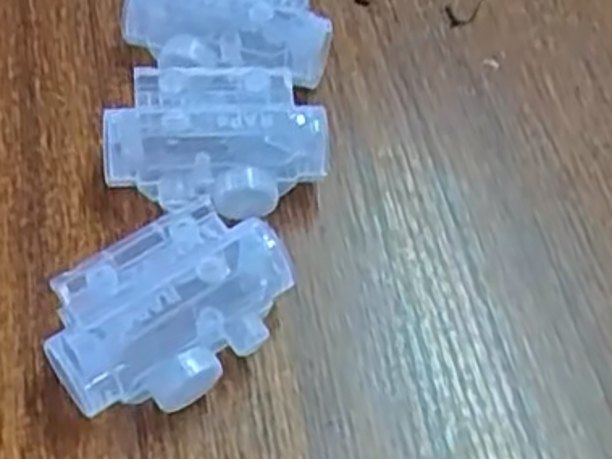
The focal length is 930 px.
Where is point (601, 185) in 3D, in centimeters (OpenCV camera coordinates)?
(10.0, -1.5, 31.8)

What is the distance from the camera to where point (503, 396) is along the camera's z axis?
0.272m

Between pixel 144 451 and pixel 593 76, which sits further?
pixel 593 76

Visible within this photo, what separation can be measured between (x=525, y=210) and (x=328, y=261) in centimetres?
6.9

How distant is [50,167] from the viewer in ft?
0.995

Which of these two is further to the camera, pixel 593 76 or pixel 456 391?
pixel 593 76

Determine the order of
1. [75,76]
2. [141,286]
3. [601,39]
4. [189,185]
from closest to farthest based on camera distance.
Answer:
[141,286] < [189,185] < [75,76] < [601,39]

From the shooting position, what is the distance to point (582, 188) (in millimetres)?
317

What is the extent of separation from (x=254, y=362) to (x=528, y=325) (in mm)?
85

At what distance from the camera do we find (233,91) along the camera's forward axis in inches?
11.59

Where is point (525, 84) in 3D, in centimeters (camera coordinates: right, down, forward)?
(8.0, -5.2, 34.1)

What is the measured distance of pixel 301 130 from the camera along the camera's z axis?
0.292 m

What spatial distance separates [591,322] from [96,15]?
202mm

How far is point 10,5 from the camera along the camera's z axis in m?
0.339

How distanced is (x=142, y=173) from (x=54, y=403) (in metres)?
0.074

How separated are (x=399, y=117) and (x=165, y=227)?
0.335ft

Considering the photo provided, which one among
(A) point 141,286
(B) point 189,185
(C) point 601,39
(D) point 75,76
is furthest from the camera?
(C) point 601,39

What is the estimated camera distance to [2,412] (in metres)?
0.257

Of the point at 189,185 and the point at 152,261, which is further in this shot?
the point at 189,185

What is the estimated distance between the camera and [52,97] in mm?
319

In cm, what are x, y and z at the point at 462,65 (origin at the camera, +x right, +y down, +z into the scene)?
(5.7, -6.0, 34.3)

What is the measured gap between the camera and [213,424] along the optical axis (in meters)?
0.261

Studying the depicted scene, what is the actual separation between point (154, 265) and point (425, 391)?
86 millimetres
